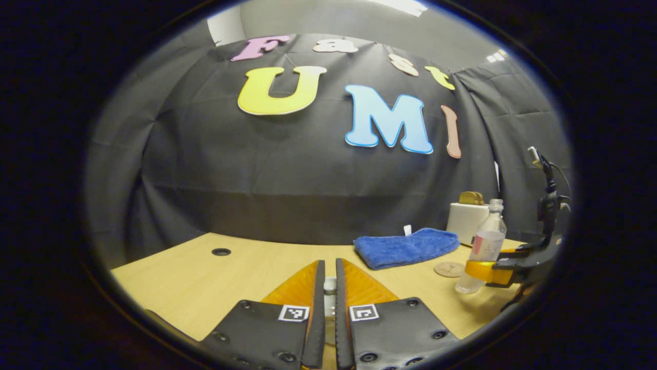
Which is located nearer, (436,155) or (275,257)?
(275,257)

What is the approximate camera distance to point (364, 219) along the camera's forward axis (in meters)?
0.55

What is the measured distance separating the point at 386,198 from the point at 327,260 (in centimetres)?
31.9

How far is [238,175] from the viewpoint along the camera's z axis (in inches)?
19.59

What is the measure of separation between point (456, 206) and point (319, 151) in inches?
23.48

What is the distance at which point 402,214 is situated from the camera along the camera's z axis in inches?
22.58

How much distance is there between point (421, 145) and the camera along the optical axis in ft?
1.90

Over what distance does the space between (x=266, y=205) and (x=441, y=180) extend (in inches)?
28.26

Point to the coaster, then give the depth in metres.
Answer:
(449, 269), 0.288 metres

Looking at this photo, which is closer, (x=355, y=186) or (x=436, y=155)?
(x=355, y=186)

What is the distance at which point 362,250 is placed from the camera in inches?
16.67

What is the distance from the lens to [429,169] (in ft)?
1.94

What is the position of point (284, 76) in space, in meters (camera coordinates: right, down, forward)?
(-0.190, -0.550, 0.531)

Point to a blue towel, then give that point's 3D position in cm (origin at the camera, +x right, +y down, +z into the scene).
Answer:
(406, 247), at (23.9, 20.2, 43.2)

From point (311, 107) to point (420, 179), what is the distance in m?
0.53

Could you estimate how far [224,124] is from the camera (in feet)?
1.58

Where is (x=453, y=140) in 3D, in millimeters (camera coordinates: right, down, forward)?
(640, -281, 619)

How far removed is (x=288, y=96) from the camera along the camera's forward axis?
20.53 inches

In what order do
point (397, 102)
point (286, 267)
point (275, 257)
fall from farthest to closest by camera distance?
point (397, 102) → point (275, 257) → point (286, 267)
